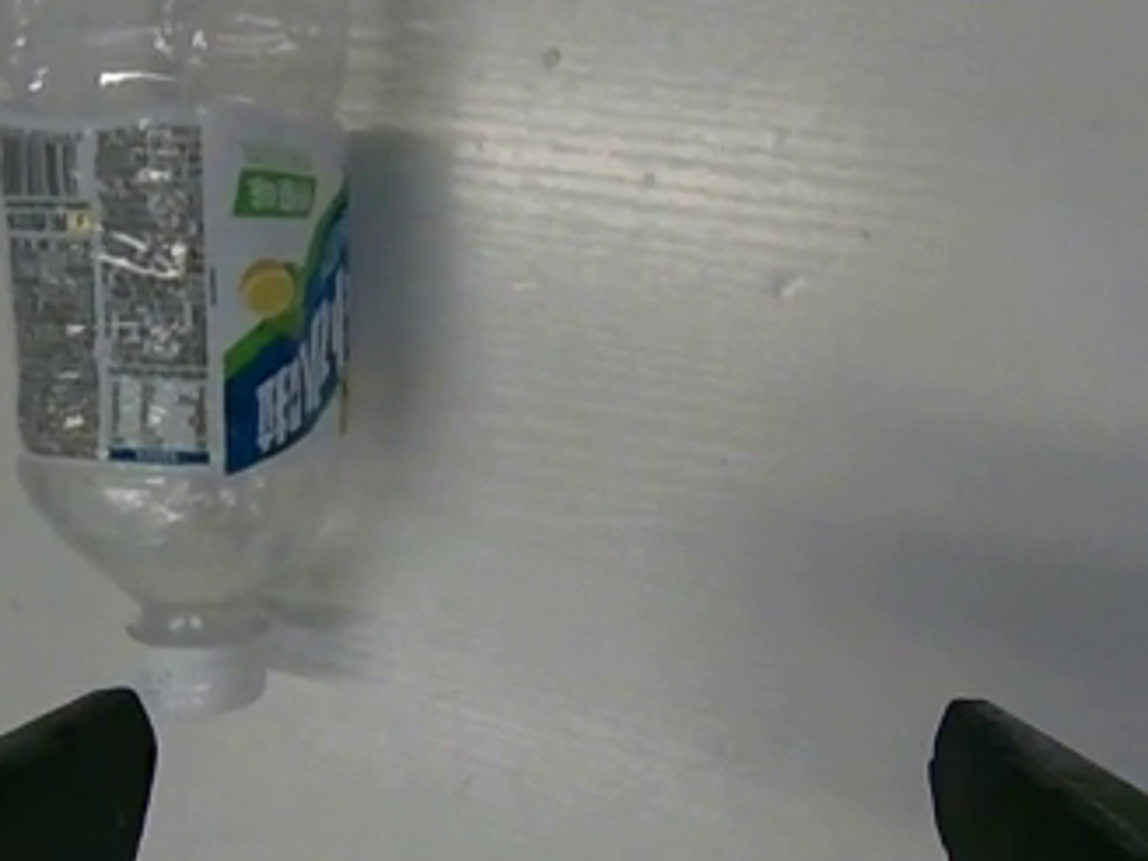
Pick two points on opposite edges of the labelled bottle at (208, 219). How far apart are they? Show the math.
Actual span ≈ 6.7 cm
Endpoints: (9, 232), (348, 210)
Span in the image = √((348 − 9)² + (232 − 210)²) = 340 px
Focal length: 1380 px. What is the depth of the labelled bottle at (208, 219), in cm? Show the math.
Depth = focal length × actual span ÷ span in the image = 1380 × 6.7 ÷ 340 = 27.2 cm
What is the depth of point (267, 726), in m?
0.35
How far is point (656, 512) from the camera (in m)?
0.31
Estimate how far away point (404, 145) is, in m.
0.31
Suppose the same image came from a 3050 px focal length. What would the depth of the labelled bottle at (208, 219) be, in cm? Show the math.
Depth = focal length × actual span ÷ span in the image = 3050 × 6.7 ÷ 340 = 60.1 cm
